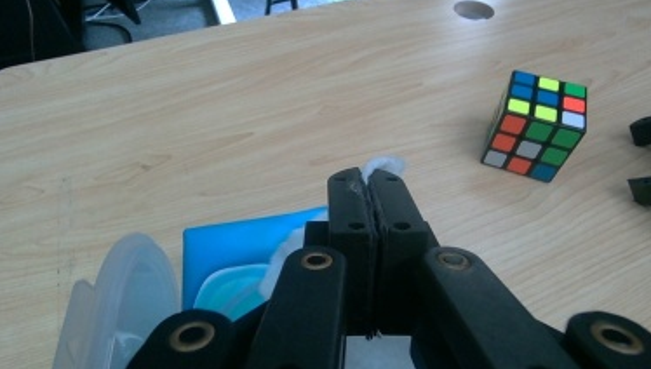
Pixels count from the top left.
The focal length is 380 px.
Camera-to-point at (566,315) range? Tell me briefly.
It's 23.5 cm away.
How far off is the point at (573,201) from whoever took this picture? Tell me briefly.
The point at (573,201) sits about 28.9 cm away.
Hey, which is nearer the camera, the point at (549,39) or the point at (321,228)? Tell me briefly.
The point at (321,228) is the nearer one.
